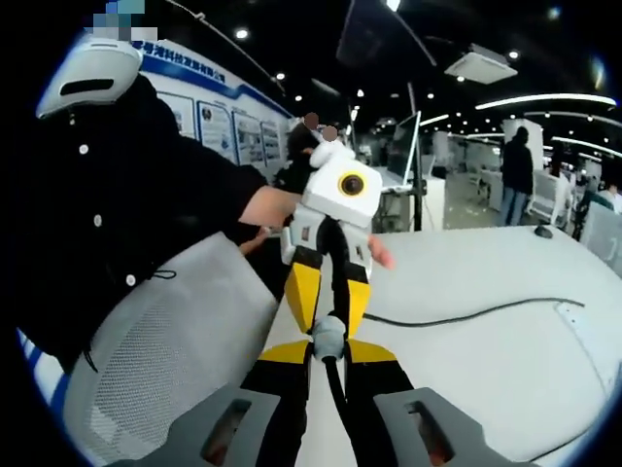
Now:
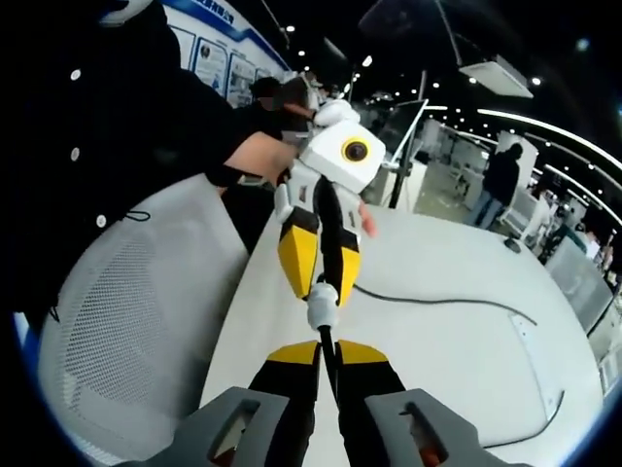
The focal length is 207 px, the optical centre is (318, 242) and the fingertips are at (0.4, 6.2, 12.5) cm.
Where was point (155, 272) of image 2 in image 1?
[185, 324]
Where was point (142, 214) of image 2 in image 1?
[168, 272]
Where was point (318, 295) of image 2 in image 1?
[322, 327]
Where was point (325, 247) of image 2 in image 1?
[334, 283]
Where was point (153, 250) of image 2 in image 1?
[181, 304]
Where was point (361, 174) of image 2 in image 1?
[362, 207]
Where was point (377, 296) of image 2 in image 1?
[408, 324]
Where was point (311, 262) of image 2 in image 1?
[314, 296]
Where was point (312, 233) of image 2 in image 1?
[315, 269]
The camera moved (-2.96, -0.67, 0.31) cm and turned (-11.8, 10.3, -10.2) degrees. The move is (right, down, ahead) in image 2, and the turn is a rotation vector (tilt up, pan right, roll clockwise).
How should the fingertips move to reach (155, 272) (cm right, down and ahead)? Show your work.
In image 1: (185, 324)
Lens distortion: too large to triangulate
Estimated depth ≈ 19.9 cm
Right of the camera ≈ -20.6 cm
Down from the camera ≈ 3.9 cm
From the fingertips = (right, down, depth) − fingertips = (-20.6, 3.9, 19.9) − (0.4, 6.2, 12.5) = (-21.0, -2.3, 7.4) cm
Between the fingers? no
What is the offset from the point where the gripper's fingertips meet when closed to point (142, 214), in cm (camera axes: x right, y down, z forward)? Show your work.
In image 1: (168, 272)
Lens distortion: too large to triangulate
Estimated depth ≈ 19.3 cm
Right of the camera ≈ -22.7 cm
Down from the camera ≈ -3.6 cm
From the fingertips = (right, down, depth) − fingertips = (-22.7, -3.6, 19.3) − (0.4, 6.2, 12.5) = (-23.1, -9.8, 6.8) cm
Between the fingers? no
